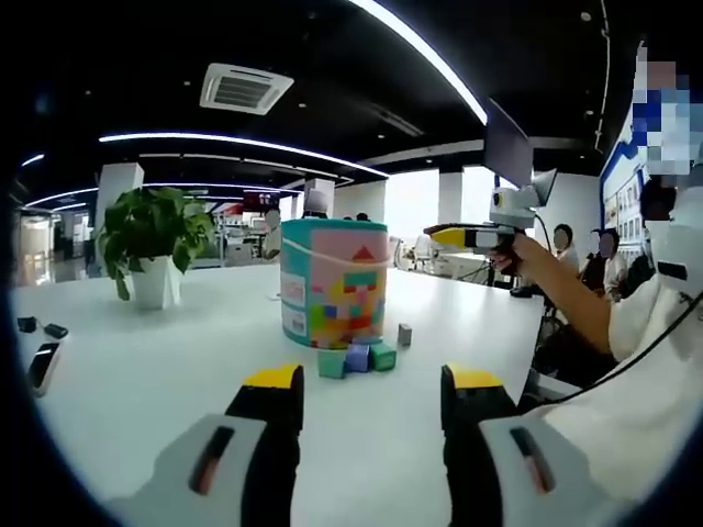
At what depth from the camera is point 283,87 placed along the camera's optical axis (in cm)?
175.4

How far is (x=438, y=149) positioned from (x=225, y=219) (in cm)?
555.9

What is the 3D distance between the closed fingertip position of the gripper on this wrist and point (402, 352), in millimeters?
251

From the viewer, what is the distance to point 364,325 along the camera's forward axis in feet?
1.200

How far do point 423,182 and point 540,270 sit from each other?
541.4cm

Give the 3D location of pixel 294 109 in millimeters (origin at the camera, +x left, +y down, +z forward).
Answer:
(1090, -2383, 2796)

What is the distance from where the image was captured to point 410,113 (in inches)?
121.76

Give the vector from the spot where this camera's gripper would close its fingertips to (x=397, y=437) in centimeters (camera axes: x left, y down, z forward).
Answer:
(-3.1, 11.1, 5.2)

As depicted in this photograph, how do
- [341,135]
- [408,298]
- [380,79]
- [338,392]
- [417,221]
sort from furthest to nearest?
[417,221] → [341,135] → [380,79] → [408,298] → [338,392]

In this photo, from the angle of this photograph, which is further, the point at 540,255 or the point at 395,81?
the point at 395,81

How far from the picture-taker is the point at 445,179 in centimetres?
485.6

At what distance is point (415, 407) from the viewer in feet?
0.725

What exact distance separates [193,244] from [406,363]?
53.9cm

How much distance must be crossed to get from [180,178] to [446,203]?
22.713 feet

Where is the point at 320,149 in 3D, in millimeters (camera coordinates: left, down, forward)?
(1032, -2578, 4582)

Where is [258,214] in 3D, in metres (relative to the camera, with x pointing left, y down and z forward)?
(1.679, -0.814, 3.262)

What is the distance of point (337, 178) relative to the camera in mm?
6300

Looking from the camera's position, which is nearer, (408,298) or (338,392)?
(338,392)

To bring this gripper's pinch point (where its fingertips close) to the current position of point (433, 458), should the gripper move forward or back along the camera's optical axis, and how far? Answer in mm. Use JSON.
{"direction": "forward", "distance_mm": 22}

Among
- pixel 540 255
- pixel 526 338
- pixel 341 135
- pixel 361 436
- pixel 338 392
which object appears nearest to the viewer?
pixel 361 436

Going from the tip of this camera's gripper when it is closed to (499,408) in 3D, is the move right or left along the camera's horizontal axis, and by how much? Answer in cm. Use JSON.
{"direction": "right", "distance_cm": 5.3}

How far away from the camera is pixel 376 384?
26.6 cm

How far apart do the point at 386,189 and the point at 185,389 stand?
603.1 cm

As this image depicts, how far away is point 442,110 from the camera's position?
2.884 metres

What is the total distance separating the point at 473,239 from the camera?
0.313 metres

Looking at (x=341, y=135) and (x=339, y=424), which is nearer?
(x=339, y=424)

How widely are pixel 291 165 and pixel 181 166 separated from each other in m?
2.980
